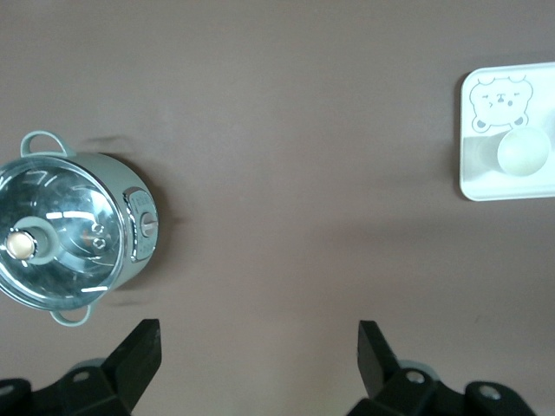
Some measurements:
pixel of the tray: (476,178)
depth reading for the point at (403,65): 56.6 cm
